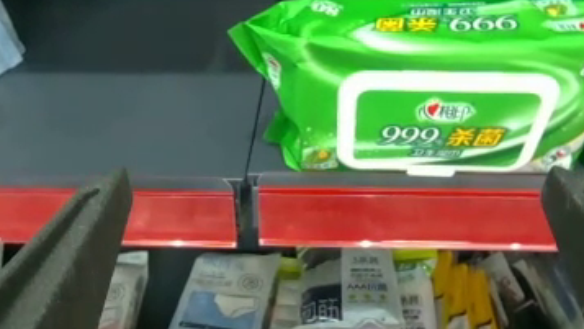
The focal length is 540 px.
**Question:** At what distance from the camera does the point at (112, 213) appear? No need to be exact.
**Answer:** 0.12 meters.

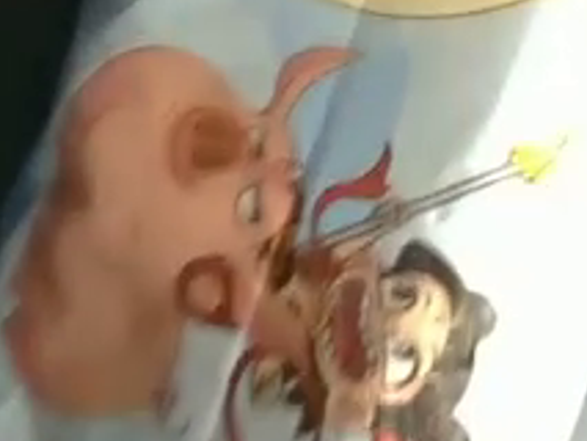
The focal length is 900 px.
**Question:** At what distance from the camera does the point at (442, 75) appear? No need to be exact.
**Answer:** 0.11 meters.

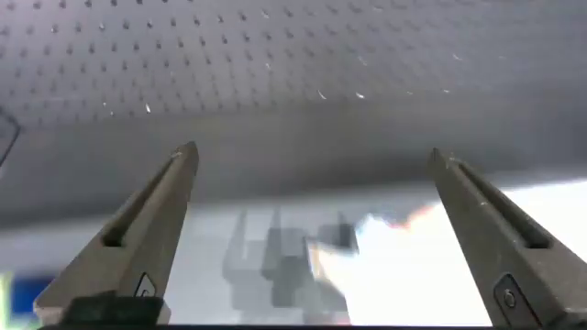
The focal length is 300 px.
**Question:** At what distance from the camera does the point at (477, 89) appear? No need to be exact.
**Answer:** 0.45 meters.

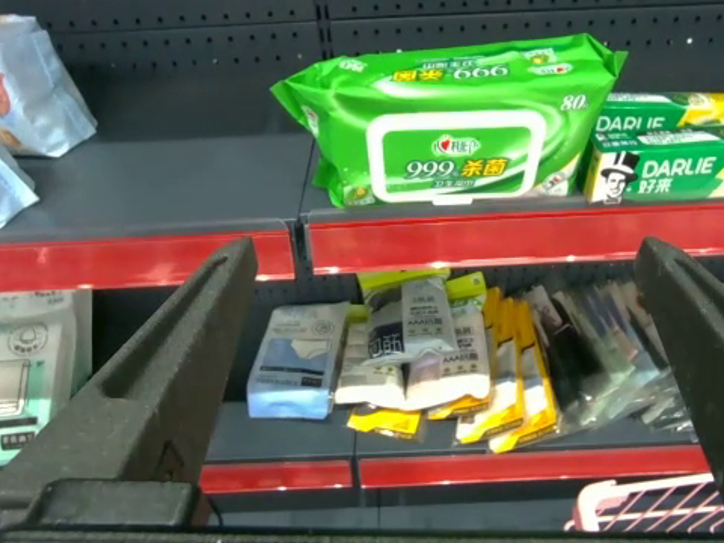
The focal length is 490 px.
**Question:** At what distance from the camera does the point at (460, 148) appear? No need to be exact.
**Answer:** 0.32 meters.

